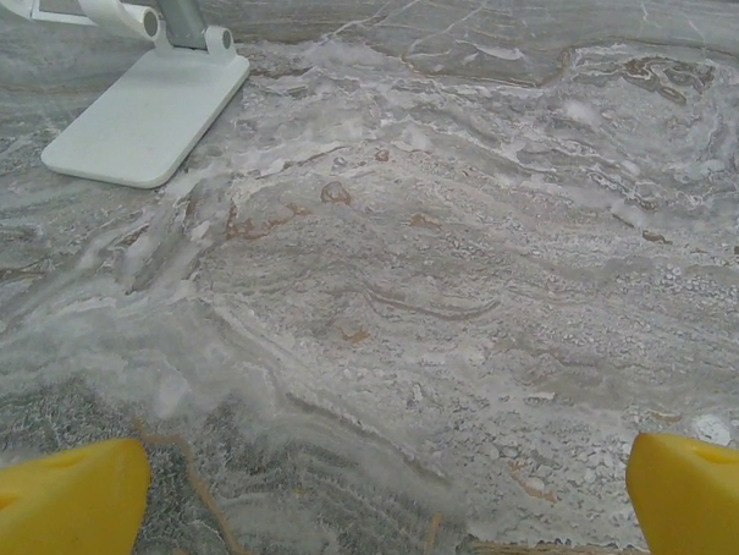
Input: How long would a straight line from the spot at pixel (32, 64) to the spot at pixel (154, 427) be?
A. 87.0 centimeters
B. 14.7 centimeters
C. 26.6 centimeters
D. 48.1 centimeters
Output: C
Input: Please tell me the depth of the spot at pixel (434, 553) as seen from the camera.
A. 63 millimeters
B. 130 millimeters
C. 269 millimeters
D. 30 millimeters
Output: B
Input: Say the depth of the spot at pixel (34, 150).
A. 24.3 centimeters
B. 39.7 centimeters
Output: A
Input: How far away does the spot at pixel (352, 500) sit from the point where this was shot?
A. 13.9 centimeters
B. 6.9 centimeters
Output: A
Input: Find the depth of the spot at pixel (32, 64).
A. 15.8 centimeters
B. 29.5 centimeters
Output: B
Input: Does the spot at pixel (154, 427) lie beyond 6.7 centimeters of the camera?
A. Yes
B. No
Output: A
